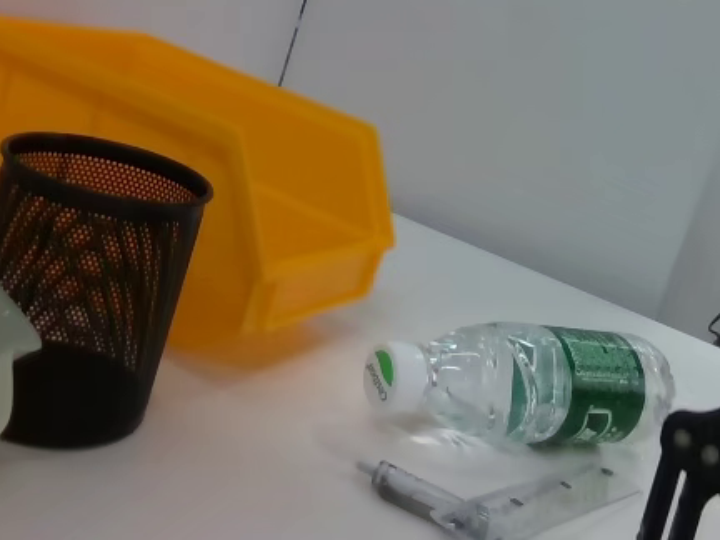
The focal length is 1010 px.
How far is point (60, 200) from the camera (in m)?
0.371
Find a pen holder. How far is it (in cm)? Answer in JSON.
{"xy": [80, 282], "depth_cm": 38.2}
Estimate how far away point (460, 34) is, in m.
0.916
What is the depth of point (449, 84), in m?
0.921
